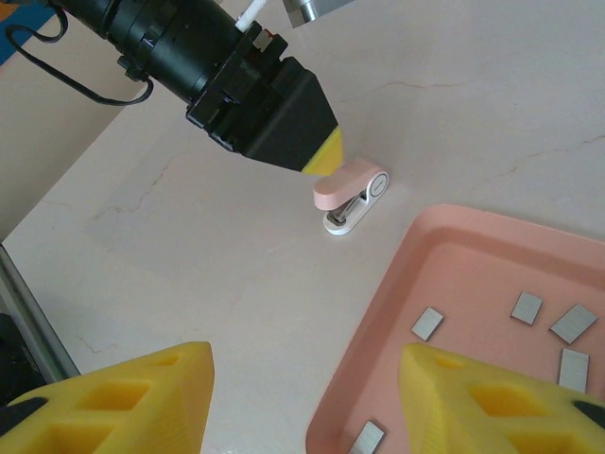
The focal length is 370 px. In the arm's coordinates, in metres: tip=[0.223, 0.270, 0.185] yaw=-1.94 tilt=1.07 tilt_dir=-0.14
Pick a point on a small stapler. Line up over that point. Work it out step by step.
Small stapler: at (347, 193)
Going straight down, the gripper lands at: (408, 418)
Gap right in the picture ≈ -0.021 m
Gap up in the picture ≈ 0.153 m
Picture right, in the arm's axes = (cos(yaw), sin(yaw)) = (cos(-1.94), sin(-1.94)) = (-0.361, -0.933)
Picture up, in the arm's axes = (-sin(yaw), cos(yaw)) = (0.933, -0.361)
Move = gap right × picture right + gap up × picture up = -0.021 × (-0.361, -0.933) + 0.153 × (0.933, -0.361) = (0.150, -0.036) m
Goal = tip + move = (0.223, 0.270) + (0.150, -0.036) = (0.373, 0.234) m
Length of the move = √(0.150² + (-0.036)²) = 0.154 m
Lined up before the move (within 0.02 m)? 0.154 ≥ 0.02, so no
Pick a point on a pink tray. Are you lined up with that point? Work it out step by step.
Pink tray: at (465, 262)
Going straight down, the gripper lands at: (408, 418)
Gap right in the picture ≈ 0.053 m
Gap up in the picture ≈ 0.097 m
Picture right, in the arm's axes = (cos(yaw), sin(yaw)) = (cos(-1.94), sin(-1.94)) = (-0.361, -0.933)
Picture up, in the arm's axes = (-sin(yaw), cos(yaw)) = (0.933, -0.361)
Move = gap right × picture right + gap up × picture up = 0.053 × (-0.361, -0.933) + 0.097 × (0.933, -0.361) = (0.071, -0.084) m
Goal = tip + move = (0.223, 0.270) + (0.071, -0.084) = (0.294, 0.186) m
Length of the move = √(0.071² + (-0.084)²) = 0.110 m
Lined up (within 0.02 m)? 0.110 ≥ 0.02, so no
